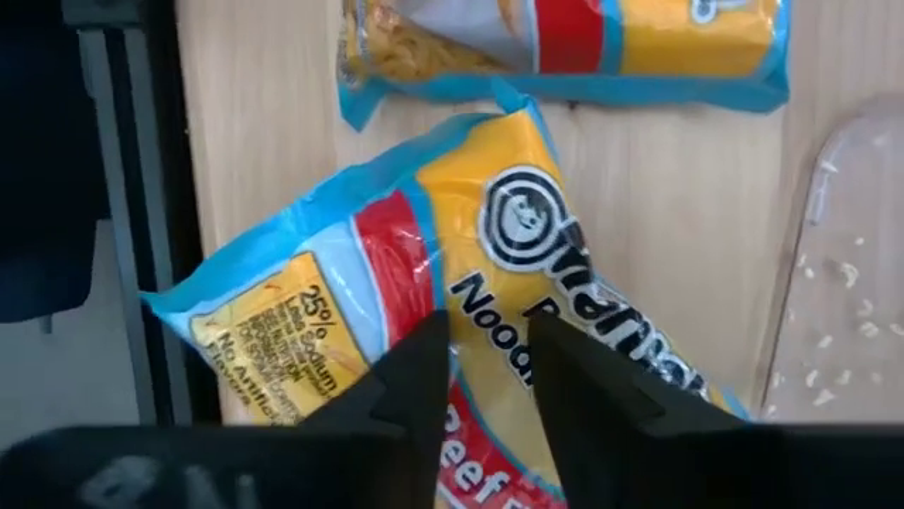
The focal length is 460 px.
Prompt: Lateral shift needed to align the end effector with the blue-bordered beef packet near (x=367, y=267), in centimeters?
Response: 2.8 to the left

